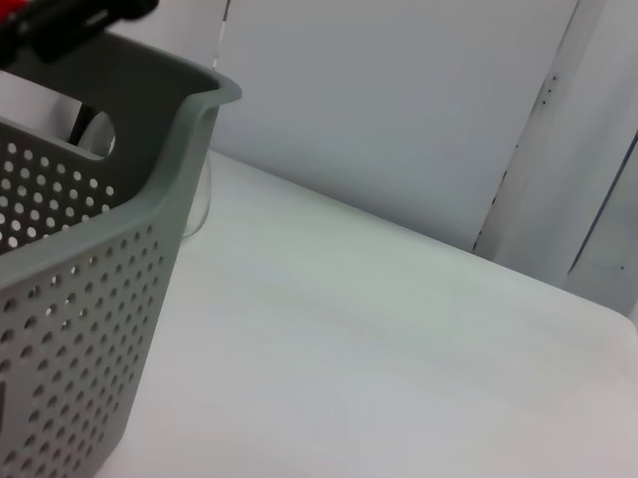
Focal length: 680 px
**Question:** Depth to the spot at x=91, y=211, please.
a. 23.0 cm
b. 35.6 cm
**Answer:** b

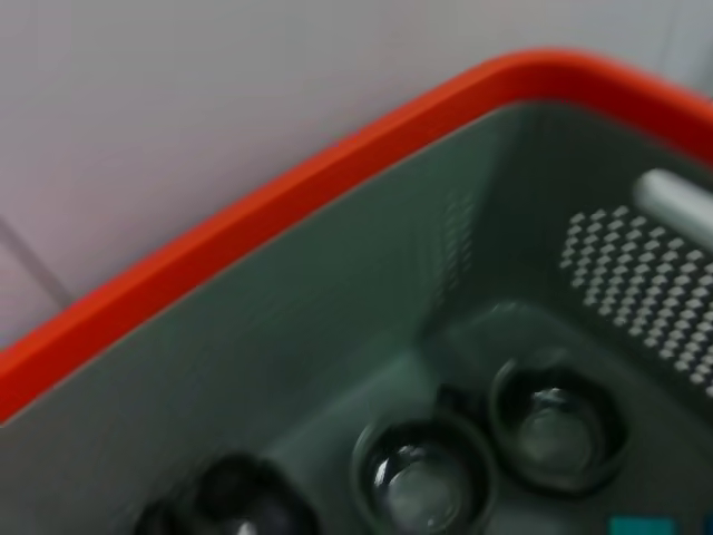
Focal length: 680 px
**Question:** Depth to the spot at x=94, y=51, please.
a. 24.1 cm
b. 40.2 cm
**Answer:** a

